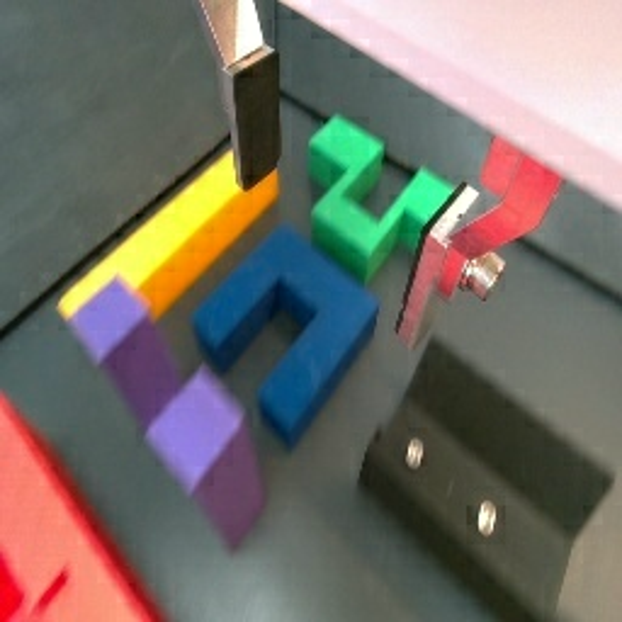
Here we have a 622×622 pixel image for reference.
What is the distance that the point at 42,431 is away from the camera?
271 millimetres

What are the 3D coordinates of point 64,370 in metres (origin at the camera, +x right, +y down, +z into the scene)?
(-0.186, 0.033, 0.293)

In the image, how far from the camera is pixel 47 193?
1.042 feet

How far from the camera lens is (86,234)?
13.19 inches

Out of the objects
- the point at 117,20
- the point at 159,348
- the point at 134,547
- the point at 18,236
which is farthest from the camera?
the point at 117,20

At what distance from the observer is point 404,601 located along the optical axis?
0.222 m

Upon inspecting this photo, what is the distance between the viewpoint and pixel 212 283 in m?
0.332

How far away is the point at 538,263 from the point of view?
0.340 meters

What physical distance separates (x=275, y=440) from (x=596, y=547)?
208 mm

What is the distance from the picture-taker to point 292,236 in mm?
313

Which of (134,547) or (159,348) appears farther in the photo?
(134,547)

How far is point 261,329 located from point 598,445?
0.252 meters

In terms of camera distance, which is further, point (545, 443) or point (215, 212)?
point (215, 212)

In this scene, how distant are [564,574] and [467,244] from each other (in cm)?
20.4

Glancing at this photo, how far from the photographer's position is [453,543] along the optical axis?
0.201 m

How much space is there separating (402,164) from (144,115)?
260 millimetres

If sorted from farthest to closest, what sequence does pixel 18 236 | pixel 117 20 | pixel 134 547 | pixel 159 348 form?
pixel 117 20, pixel 18 236, pixel 134 547, pixel 159 348

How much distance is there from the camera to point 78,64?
33.0 cm

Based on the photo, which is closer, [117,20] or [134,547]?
[134,547]

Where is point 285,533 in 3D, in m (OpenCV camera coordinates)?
(-0.011, 0.104, 0.239)

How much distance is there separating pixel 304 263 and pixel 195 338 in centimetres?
9.9

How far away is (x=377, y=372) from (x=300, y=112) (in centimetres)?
27.1

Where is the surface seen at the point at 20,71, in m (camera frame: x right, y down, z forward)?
(-0.229, -0.147, 0.306)
